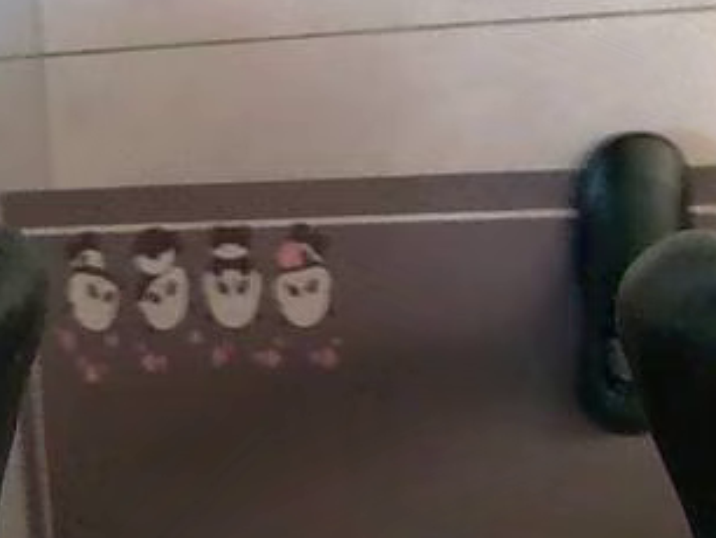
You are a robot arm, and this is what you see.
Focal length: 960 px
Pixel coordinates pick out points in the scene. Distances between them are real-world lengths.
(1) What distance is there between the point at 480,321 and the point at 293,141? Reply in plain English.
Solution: roughly 16.6 cm
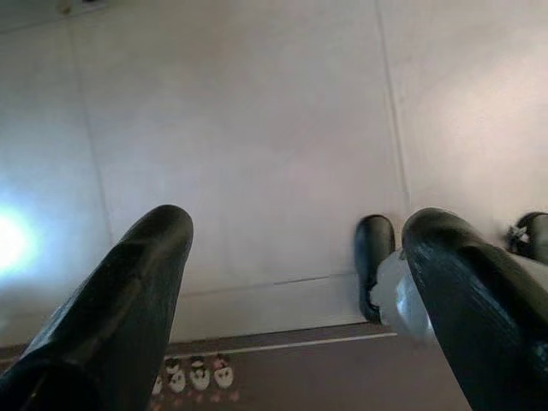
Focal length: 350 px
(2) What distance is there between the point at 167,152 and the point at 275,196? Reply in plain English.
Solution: roughly 21.2 cm
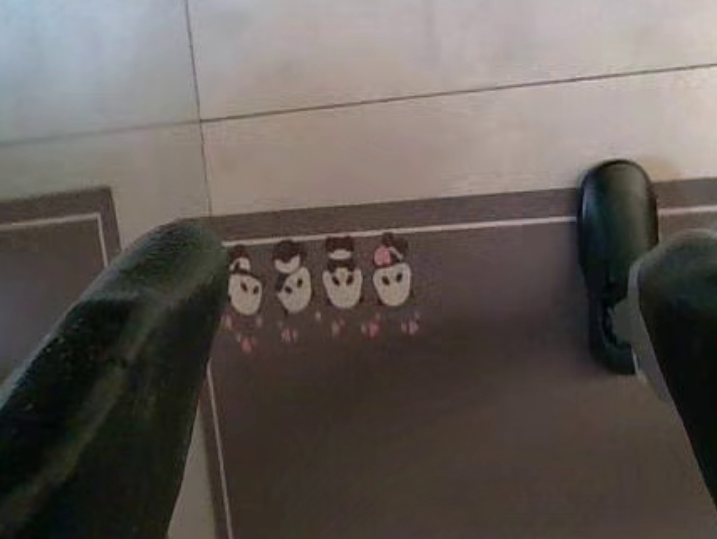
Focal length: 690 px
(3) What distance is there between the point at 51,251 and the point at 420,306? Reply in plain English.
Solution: roughly 37.4 cm
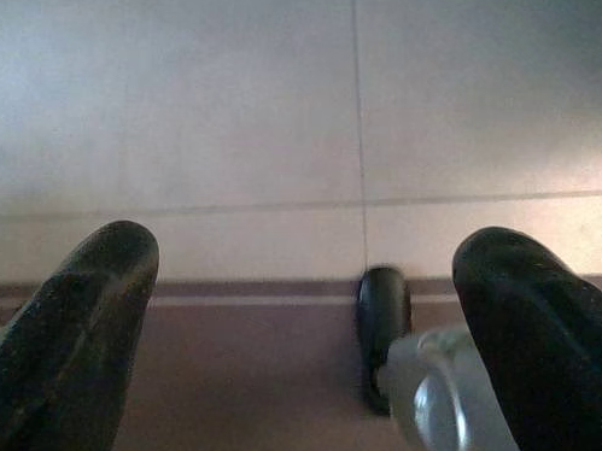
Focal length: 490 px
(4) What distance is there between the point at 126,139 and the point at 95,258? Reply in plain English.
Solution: roughly 62.9 cm
